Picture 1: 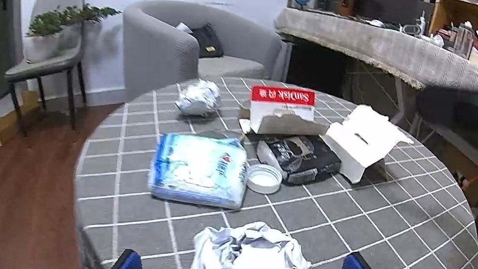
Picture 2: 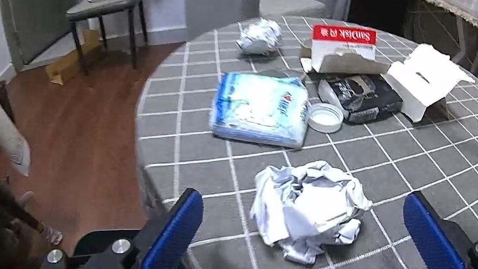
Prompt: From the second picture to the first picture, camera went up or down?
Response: up

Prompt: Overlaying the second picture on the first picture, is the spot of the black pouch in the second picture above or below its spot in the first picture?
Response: above

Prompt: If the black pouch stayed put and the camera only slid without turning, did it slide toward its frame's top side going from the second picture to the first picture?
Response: yes

